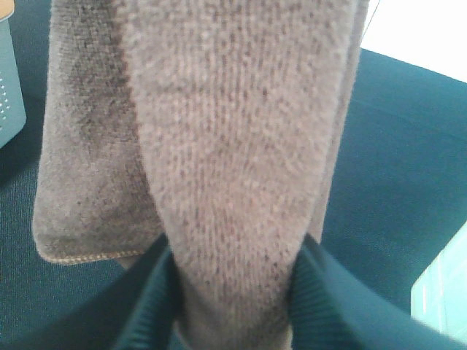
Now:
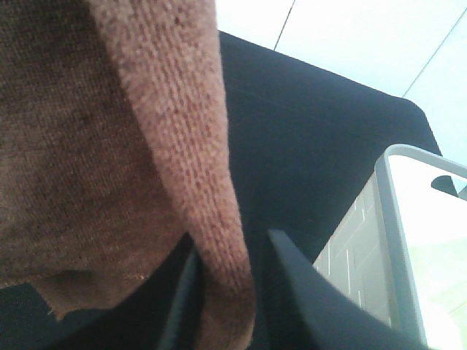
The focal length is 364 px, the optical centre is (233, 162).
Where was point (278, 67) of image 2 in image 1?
[367, 63]
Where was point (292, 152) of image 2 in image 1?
[387, 154]
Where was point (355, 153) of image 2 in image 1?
[461, 157]
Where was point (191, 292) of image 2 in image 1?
on the gripper
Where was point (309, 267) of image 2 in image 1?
on the gripper
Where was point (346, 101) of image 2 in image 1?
[447, 99]
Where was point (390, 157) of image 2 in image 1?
out of view
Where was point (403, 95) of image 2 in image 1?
out of view
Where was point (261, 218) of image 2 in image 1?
[354, 225]
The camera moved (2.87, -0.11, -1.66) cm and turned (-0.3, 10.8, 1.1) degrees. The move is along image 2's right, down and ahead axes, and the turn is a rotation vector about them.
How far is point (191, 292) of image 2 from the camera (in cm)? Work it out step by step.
Match in image 1: it moves with the camera, so can't triangulate
Depth ≈ 9.1 cm
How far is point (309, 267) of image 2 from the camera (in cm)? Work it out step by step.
Match in image 1: it moves with the camera, so can't triangulate
Depth ≈ 9.2 cm
